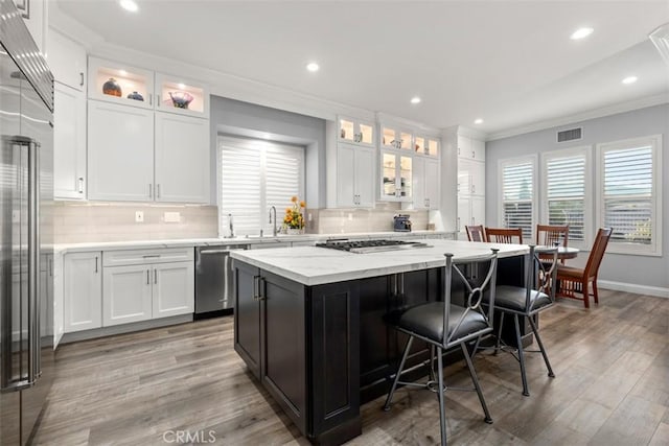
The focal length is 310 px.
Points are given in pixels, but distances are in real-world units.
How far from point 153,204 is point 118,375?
1.98 metres

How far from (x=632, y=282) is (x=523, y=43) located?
424 cm

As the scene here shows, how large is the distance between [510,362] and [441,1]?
301cm

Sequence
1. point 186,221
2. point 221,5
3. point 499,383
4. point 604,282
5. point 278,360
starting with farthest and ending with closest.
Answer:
point 604,282
point 186,221
point 221,5
point 499,383
point 278,360

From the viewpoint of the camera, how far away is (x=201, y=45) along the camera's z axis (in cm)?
319

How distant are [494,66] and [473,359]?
3.26 metres

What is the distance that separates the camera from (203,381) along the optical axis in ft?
7.27

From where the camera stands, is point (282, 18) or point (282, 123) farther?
point (282, 123)

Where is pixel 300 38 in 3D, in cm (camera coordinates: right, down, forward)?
(-34, -183, 304)

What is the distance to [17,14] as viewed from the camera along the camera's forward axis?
1333 mm

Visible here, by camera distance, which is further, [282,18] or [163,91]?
[163,91]

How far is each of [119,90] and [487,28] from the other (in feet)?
12.6

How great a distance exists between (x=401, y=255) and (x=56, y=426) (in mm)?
2251

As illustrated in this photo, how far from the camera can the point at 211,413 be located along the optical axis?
1855mm

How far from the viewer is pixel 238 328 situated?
95.9 inches

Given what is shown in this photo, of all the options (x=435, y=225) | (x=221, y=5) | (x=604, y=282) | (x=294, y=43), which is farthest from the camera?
(x=435, y=225)

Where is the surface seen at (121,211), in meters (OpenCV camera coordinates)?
(-2.51, -0.14, 3.63)

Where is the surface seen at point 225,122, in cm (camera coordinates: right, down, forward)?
(-144, -132, 407)

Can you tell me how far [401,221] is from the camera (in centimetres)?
586

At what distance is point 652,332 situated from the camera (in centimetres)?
315

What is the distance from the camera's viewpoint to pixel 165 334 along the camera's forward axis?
10.3 ft

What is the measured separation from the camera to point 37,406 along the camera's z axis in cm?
159

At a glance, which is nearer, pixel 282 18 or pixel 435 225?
pixel 282 18
